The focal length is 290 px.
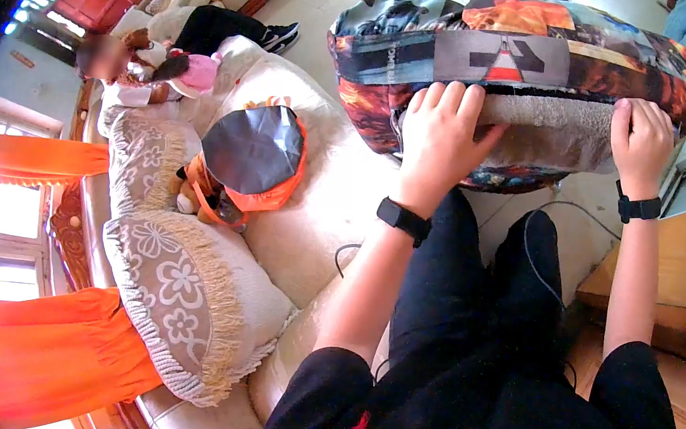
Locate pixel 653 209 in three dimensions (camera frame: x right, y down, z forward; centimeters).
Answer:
(35.2, -1.9, 18.4)

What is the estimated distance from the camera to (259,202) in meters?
0.87

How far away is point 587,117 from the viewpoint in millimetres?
208

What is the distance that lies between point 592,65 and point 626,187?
0.15 meters

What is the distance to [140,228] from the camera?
730mm

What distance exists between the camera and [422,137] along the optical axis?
0.905ft

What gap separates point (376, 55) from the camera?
27.7 centimetres

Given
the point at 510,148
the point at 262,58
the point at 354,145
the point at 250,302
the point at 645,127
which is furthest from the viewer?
the point at 262,58

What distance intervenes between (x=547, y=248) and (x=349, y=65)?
531 millimetres

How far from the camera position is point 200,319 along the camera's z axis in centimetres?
61.5

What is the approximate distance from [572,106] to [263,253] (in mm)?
925

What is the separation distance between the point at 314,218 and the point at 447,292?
1.584 feet

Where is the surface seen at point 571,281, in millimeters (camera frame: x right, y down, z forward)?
(877, 246, 834)

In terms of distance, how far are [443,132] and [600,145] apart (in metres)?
0.22

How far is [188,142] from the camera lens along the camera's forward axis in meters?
1.07

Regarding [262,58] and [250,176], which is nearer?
[250,176]

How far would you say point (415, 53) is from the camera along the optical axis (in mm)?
266

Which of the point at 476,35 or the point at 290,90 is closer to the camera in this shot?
the point at 476,35

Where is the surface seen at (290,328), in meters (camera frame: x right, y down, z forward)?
(-0.159, 0.319, 0.768)

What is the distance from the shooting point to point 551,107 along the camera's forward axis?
22.4cm

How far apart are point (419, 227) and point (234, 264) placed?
0.64 meters

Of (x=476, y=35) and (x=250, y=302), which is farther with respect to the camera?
(x=250, y=302)

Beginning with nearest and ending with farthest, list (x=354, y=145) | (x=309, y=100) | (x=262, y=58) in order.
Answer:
(x=354, y=145), (x=309, y=100), (x=262, y=58)
